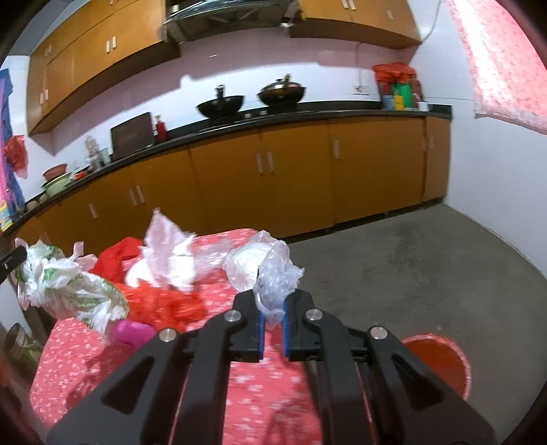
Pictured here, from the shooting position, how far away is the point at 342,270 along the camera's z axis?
105.4 cm

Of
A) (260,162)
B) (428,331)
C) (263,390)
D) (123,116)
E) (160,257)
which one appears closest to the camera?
(263,390)

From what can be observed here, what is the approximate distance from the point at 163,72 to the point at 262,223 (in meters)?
1.462

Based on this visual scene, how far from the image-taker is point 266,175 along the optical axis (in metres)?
1.124

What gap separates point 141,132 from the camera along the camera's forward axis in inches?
52.39

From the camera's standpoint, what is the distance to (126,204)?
105.4 centimetres

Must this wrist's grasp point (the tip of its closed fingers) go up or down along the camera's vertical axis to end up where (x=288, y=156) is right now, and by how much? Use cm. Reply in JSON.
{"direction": "up", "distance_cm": 39.7}

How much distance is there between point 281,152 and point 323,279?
70.0 cm

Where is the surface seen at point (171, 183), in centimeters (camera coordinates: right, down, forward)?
(-55.8, -22.0, 105.6)

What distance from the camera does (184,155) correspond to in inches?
39.58

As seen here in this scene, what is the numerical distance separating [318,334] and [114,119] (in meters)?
2.045

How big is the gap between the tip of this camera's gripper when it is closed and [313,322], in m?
0.058

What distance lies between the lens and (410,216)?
1.374 meters

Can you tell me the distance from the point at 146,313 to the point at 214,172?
3.087ft

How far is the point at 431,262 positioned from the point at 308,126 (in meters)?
1.021

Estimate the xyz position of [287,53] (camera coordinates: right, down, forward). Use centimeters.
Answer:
(12.3, -135.9, 127.5)

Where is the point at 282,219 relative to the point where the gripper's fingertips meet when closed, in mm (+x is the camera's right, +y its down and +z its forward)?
(58, -58, 1127)

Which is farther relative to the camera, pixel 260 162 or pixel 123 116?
pixel 123 116

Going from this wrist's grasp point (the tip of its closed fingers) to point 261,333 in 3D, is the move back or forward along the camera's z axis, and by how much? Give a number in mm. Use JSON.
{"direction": "back", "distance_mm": 59}

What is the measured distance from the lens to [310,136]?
1062 millimetres

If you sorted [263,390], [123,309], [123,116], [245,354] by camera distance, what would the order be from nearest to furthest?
[245,354] < [123,309] < [263,390] < [123,116]

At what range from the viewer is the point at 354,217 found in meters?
1.332

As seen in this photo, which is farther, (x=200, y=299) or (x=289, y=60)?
(x=289, y=60)

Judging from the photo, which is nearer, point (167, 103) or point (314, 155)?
point (314, 155)

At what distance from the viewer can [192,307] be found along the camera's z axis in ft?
0.938

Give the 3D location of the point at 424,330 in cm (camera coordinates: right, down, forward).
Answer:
(61.9, 43.2, 60.3)

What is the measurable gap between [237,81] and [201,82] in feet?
0.936
